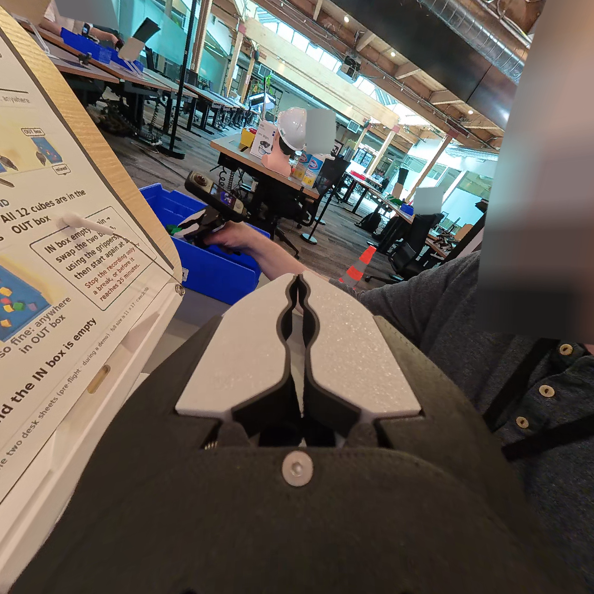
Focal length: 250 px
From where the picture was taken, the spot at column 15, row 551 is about 3.6 inches away.
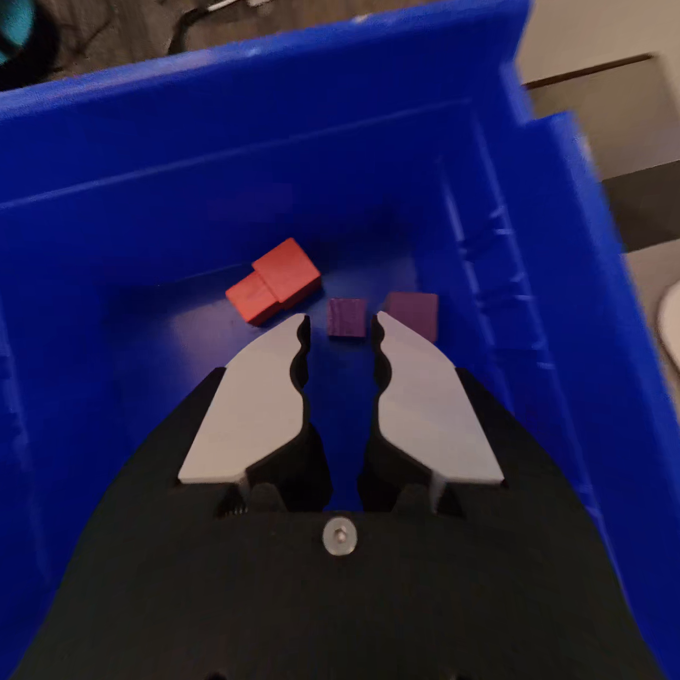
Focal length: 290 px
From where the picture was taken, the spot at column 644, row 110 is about 7.2 inches away.
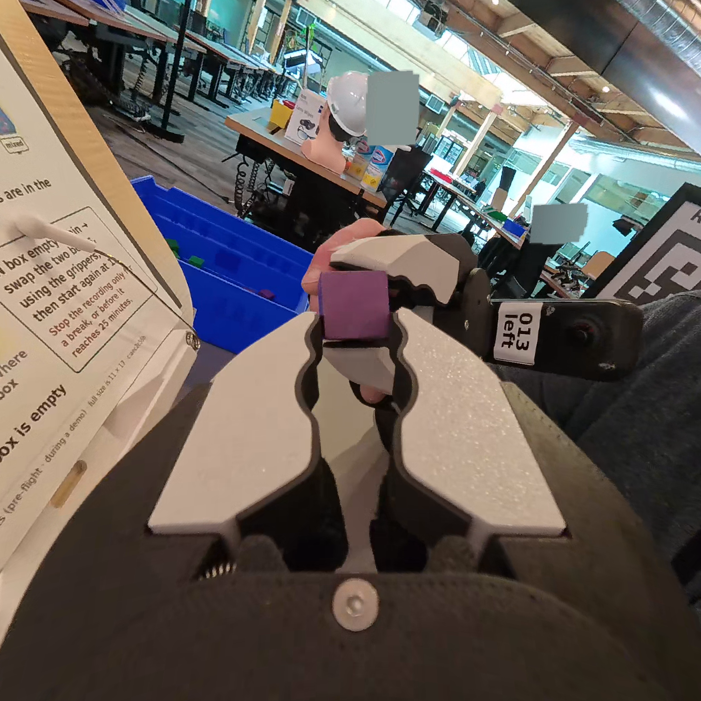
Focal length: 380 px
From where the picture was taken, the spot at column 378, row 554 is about 14.6 inches away.
